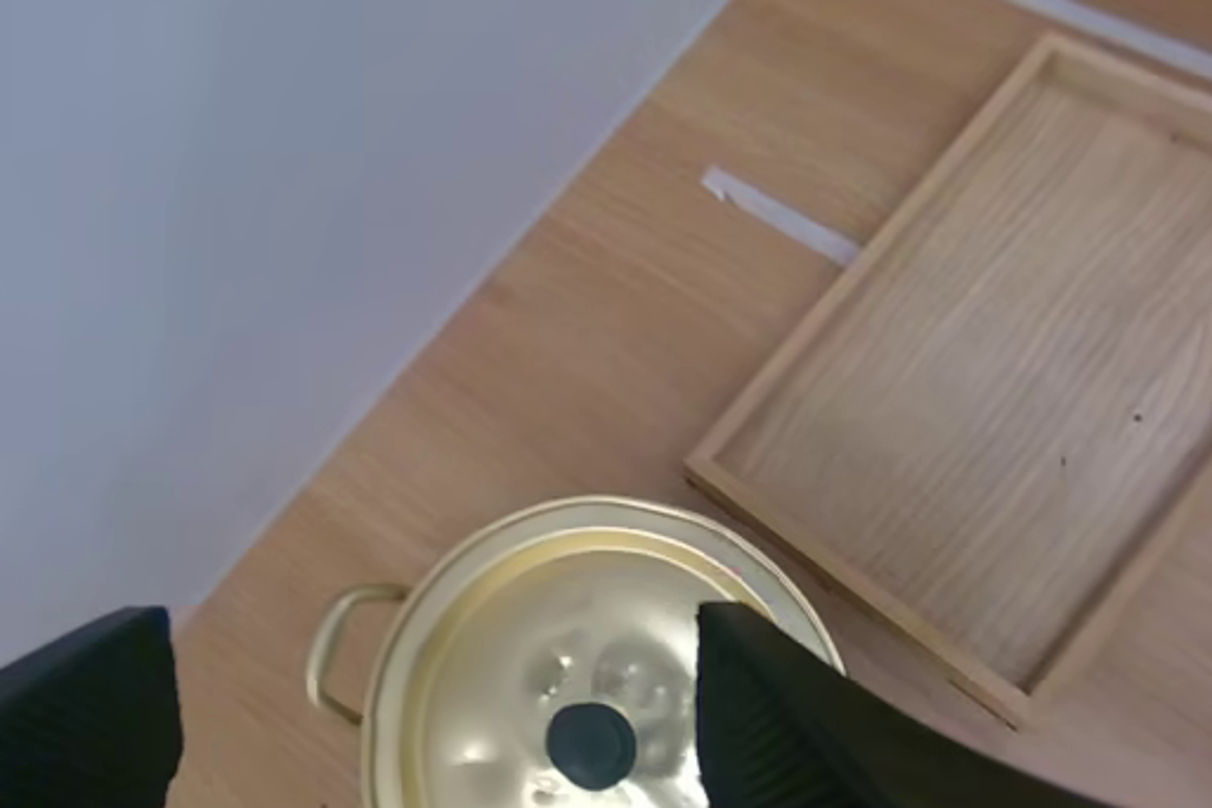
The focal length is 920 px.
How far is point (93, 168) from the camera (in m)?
0.274
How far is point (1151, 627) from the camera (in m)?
0.318
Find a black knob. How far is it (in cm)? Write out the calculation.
Position in the image: (591, 740)
Opposite edges: (559, 711), (625, 776)
Size in the image = √((625 - 559)² + (776 - 711)²) = 93 px
Actual size ≈ 2.6 cm
Depth = focal length · actual size / size in the image = 920 · 2.6 / 93 = 25.7 cm
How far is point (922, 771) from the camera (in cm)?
7.0
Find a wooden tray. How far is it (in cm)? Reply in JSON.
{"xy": [991, 428], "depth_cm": 33.7}
